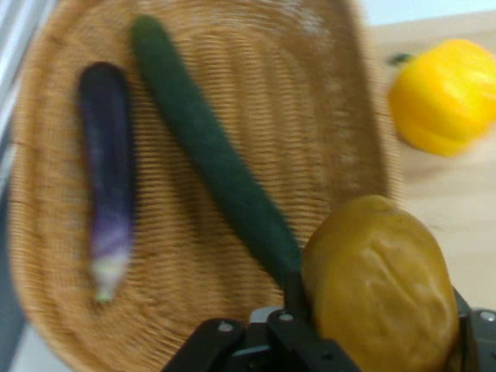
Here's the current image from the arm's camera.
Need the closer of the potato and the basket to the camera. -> potato
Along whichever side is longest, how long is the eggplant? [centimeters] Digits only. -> 18.6
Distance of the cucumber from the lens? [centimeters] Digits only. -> 37.8
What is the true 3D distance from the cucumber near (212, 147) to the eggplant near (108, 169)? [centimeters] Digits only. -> 9.0
